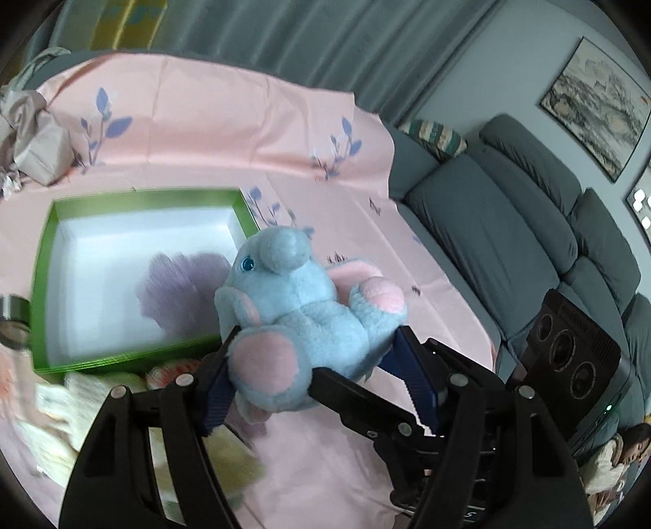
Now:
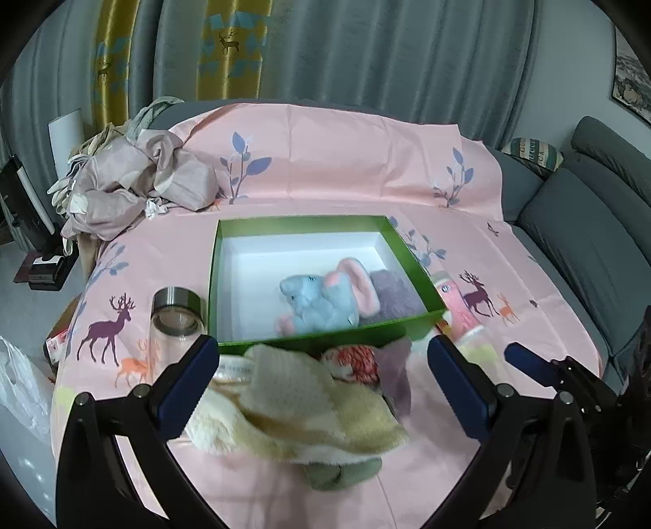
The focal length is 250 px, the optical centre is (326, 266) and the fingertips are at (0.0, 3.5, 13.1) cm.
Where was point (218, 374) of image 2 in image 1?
[45, 408]
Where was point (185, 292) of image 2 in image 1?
[18, 302]
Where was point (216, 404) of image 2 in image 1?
[51, 445]
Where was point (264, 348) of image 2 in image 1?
[77, 376]
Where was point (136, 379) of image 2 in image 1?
out of view
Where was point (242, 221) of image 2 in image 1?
[80, 201]
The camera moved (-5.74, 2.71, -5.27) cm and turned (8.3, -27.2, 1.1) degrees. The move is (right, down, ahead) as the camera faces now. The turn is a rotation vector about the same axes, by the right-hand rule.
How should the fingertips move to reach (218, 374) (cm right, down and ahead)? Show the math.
Match in image 1: (45, 408)
Lens distortion: too large to triangulate
Depth ≈ 18.2 cm
Right of the camera ≈ -9.0 cm
Down from the camera ≈ 9.1 cm
From the fingertips = (right, down, depth) − fingertips = (-9.0, 9.1, 18.2) − (0.0, 3.5, 13.1) = (-9.0, 5.6, 5.1) cm
Would the fingertips close on that exact spot? no
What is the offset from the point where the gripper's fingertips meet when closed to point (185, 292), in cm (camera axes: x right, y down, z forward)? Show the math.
Match in image 1: (18, 302)
Lens distortion: too large to triangulate
Depth ≈ 24.8 cm
Right of the camera ≈ -15.8 cm
Down from the camera ≈ 3.0 cm
From the fingertips = (right, down, depth) − fingertips = (-15.8, 3.0, 24.8) − (0.0, 3.5, 13.1) = (-15.8, -0.5, 11.7) cm
Would the fingertips close on that exact spot? no
